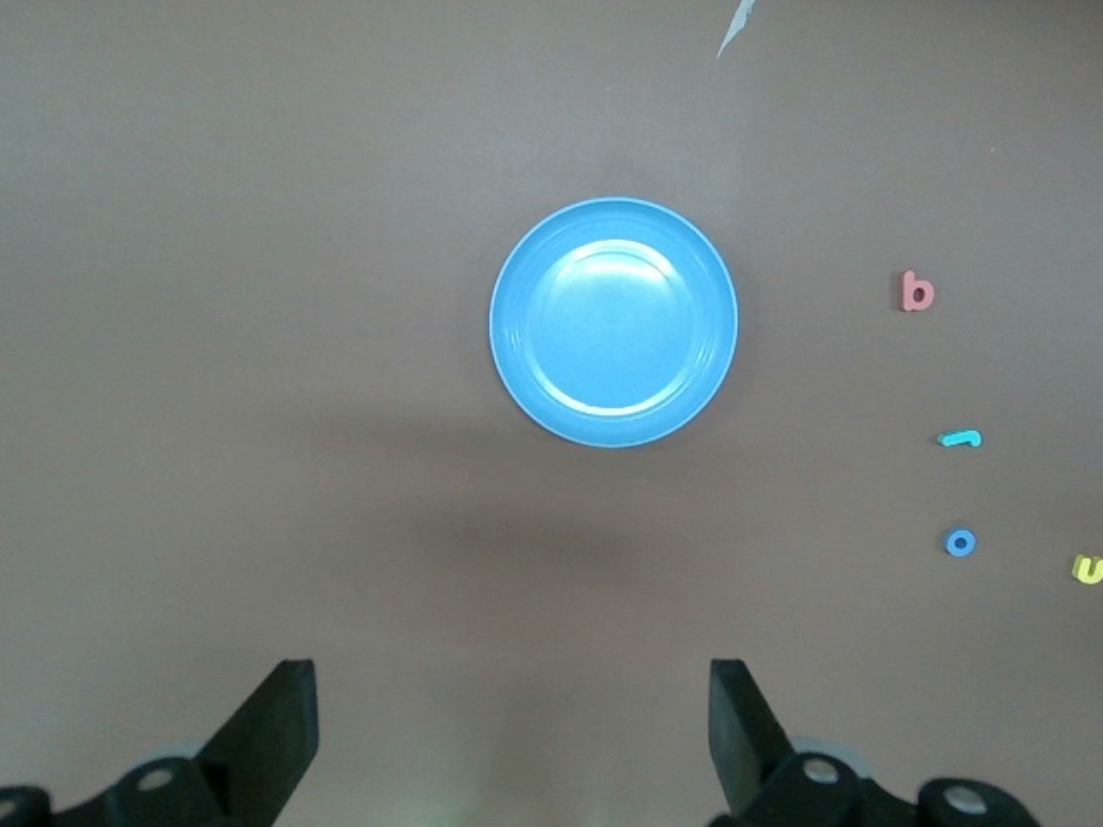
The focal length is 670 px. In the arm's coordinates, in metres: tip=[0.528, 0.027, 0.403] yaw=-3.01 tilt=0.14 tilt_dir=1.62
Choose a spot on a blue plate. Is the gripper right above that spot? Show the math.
Blue plate: at (614, 309)
Going straight down, the gripper lands at: (549, 387)
Gap right in the picture ≈ 0.054 m
Gap up in the picture ≈ 0.062 m
Picture right, in the arm's axes = (cos(yaw), sin(yaw)) = (cos(-3.01), sin(-3.01)) = (-0.991, -0.131)
Picture up, in the arm's axes = (-sin(yaw), cos(yaw)) = (0.131, -0.991)
Move = gap right × picture right + gap up × picture up = 0.054 × (-0.991, -0.131) + 0.062 × (0.131, -0.991) = (-0.045, -0.069) m
Target = tip + move = (0.528, 0.027) + (-0.045, -0.069) = (0.483, -0.042) m
Distance to move = √((-0.045)² + (-0.069)²) = 0.082 m
Lined up (within 0.02 m)? 0.082 ≥ 0.02, so no
